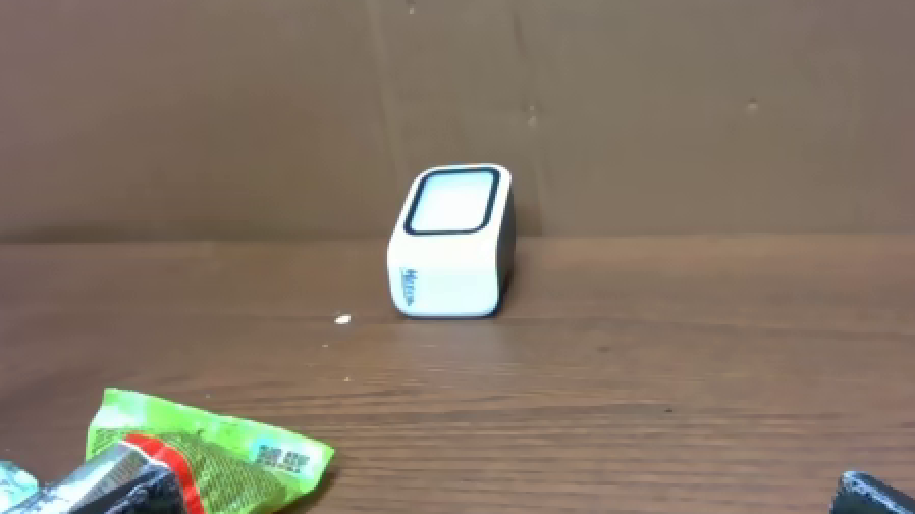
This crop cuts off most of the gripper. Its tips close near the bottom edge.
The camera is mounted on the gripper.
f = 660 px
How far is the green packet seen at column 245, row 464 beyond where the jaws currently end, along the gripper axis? 20.8 centimetres more.
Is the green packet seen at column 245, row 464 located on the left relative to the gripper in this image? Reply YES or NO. YES
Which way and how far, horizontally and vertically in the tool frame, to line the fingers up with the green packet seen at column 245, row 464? It's 14.2 centimetres left and 17.6 centimetres down.
